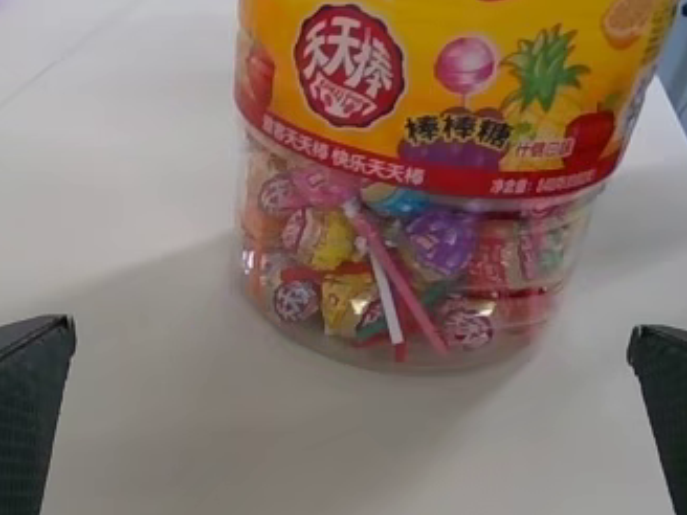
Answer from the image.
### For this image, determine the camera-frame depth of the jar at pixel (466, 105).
Somewhere near 20.9 centimeters.

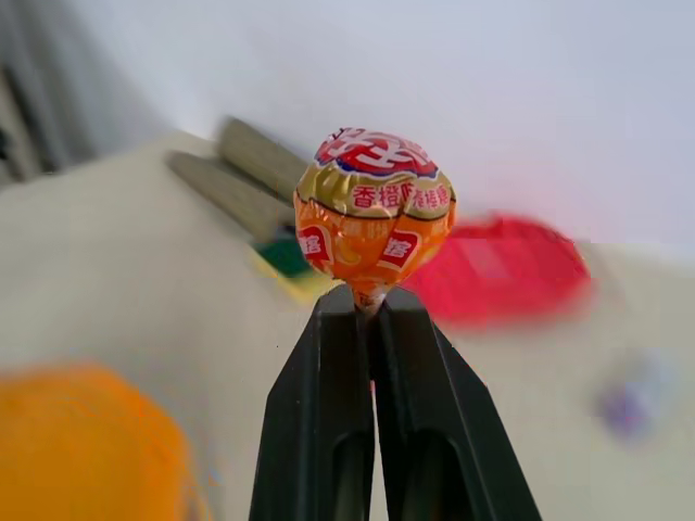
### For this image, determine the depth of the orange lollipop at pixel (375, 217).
Somewhere near 7.4 centimeters.

